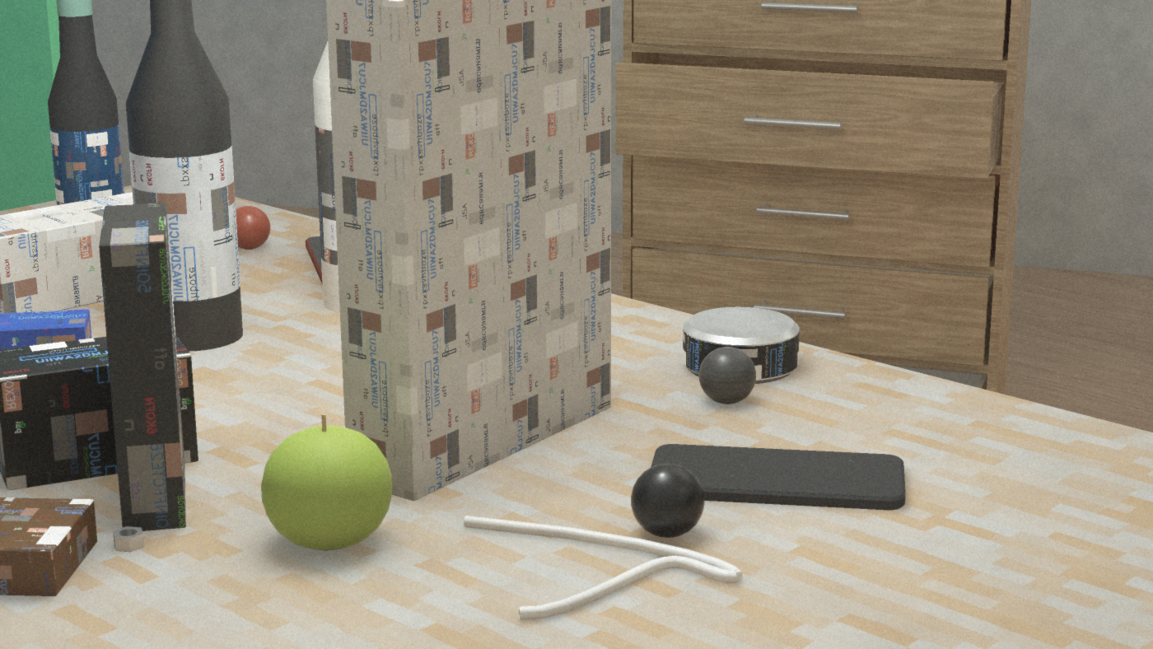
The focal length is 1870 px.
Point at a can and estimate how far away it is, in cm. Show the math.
Location: (746, 335)
Edge pixels: (683, 345), (798, 345)
Apparent span = 798 − 683 = 115 px
True span ≈ 8.3 cm
Depth = focal length × true span / apparent span = 1870 × 8.3 / 115 = 135.0 cm
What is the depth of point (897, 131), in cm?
273.3
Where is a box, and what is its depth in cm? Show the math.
Location: (143, 366)
Edge pixels: (131, 204), (154, 530)
Apparent span = √((154 − 131)² + (530 − 204)²) = 327 px
True span ≈ 19.4 cm
Depth = focal length × true span / apparent span = 1870 × 19.4 / 327 = 110.9 cm
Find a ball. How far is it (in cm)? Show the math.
Location: (727, 375)
Edge pixels: (699, 375), (755, 375)
Apparent span = 755 − 699 = 56 px
True span ≈ 3.8 cm
Depth = focal length × true span / apparent span = 1870 × 3.8 / 56 = 126.9 cm
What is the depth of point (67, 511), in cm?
105.7
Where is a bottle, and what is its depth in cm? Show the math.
Location: (82, 114)
Edge pixels: (48, 103), (116, 97)
Apparent span = √((116 − 48)² + (103 − 97)²) = 68 px
True span ≈ 5.9 cm
Depth = focal length × true span / apparent span = 1870 × 5.9 / 68 = 162.2 cm
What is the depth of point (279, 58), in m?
4.531
